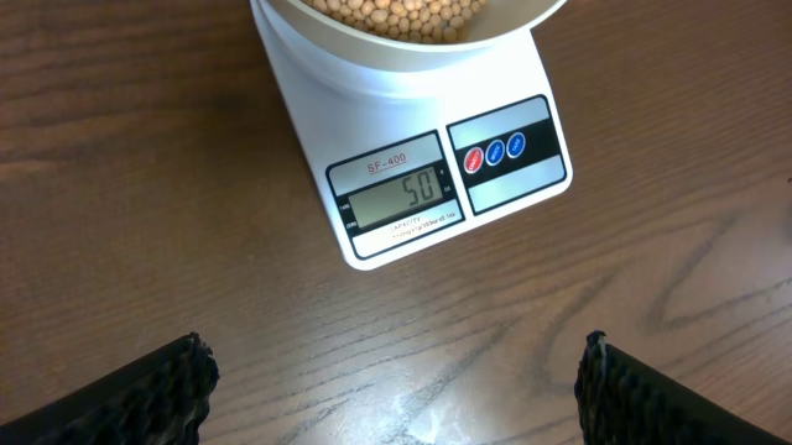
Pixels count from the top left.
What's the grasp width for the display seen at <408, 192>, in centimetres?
1.9 centimetres
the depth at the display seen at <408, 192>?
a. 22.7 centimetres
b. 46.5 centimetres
a. 22.7 centimetres
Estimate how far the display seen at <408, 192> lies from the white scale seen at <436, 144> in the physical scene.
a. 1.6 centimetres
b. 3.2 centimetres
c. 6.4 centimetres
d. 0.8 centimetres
b. 3.2 centimetres
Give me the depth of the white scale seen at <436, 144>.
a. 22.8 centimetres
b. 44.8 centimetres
a. 22.8 centimetres
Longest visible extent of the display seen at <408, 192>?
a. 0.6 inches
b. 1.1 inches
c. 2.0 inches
c. 2.0 inches
